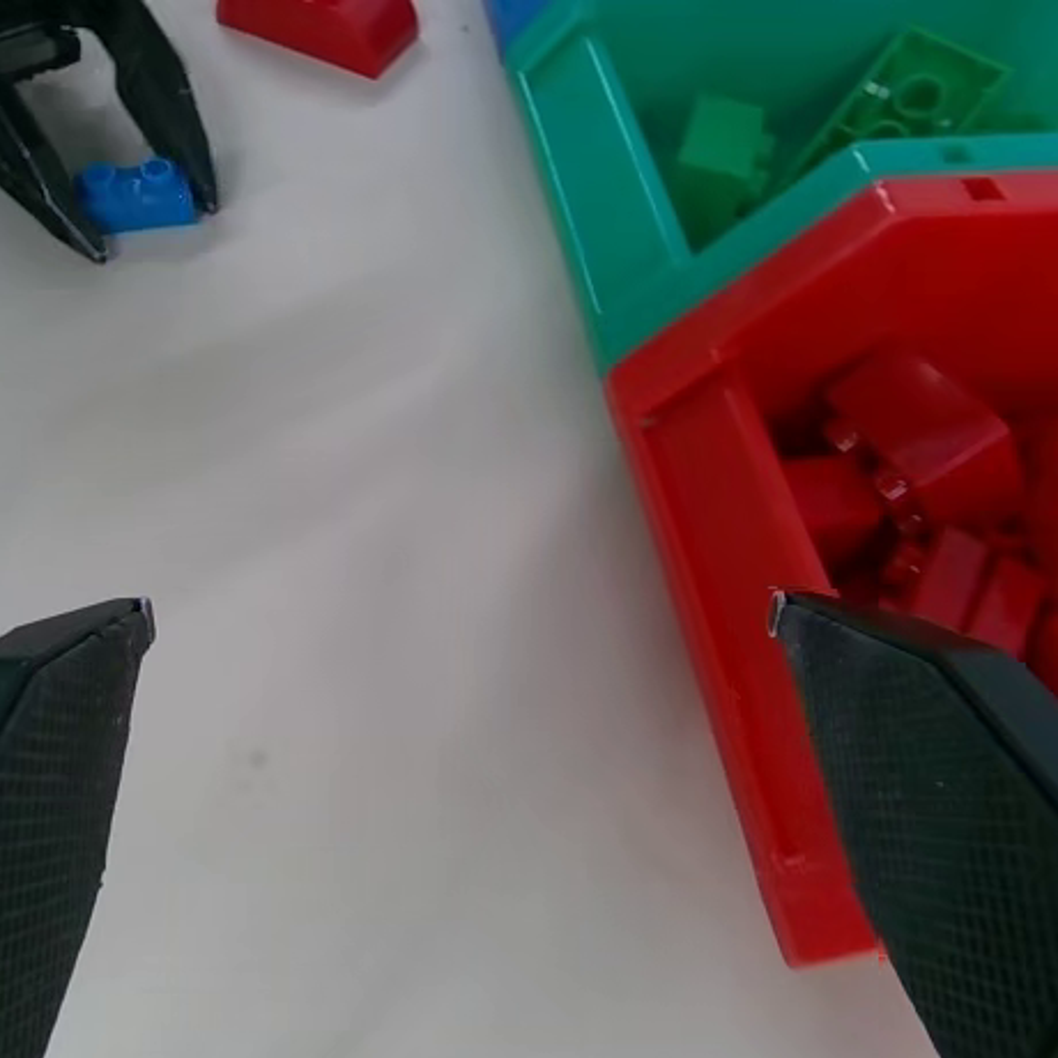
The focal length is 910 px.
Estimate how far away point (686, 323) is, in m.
0.182
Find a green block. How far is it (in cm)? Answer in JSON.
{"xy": [721, 171], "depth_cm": 22.5}
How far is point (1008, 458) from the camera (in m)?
0.167
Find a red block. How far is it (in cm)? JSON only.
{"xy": [939, 447], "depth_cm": 16.9}
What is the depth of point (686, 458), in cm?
17.8
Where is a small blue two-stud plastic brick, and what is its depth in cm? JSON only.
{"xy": [143, 196], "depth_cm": 24.7}
